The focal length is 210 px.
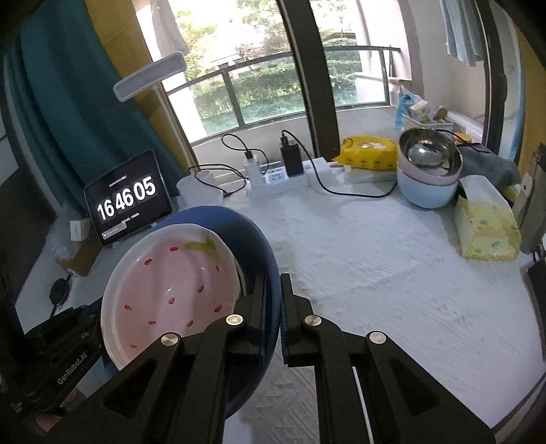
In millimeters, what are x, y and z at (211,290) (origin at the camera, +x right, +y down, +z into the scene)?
(-48, 55, 161)

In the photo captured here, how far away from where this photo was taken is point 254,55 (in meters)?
1.368

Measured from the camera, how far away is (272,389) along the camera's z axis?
0.566 ft

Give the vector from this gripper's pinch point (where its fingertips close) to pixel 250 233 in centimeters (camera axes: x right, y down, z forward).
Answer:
(-1.4, -3.0, 0.4)

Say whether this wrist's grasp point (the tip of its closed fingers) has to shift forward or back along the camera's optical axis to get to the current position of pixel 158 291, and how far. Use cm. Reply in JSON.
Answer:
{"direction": "forward", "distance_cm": 3.0}

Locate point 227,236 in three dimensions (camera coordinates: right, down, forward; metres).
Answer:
(-0.031, 0.009, 0.150)

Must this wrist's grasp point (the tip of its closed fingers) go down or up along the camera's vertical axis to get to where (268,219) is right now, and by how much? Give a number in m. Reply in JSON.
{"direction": "up", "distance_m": 0.043}

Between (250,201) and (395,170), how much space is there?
0.311 meters

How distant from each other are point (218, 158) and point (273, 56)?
109.5 cm

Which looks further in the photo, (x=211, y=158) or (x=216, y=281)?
(x=211, y=158)

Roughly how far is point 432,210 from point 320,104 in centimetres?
39.3

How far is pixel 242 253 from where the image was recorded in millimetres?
136

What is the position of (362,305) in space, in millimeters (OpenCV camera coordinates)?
(110, 98, 219)

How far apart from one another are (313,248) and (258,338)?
24.9 centimetres

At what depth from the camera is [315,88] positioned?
1.537ft

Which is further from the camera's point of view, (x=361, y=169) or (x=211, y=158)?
(x=211, y=158)

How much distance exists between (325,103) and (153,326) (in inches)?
23.25

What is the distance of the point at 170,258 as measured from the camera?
16.4 centimetres

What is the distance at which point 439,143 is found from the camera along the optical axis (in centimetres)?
25.0

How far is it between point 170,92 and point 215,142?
699mm

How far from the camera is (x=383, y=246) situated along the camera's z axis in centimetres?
27.2

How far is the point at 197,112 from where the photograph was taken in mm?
1717

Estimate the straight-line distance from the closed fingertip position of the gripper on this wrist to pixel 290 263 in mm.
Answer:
175

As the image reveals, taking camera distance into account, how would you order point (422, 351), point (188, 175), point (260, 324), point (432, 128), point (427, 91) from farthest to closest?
point (427, 91), point (188, 175), point (432, 128), point (422, 351), point (260, 324)

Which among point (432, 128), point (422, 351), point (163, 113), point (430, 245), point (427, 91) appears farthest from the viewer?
point (427, 91)

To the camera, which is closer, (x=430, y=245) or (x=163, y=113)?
(x=430, y=245)

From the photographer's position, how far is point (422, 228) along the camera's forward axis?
0.880 feet
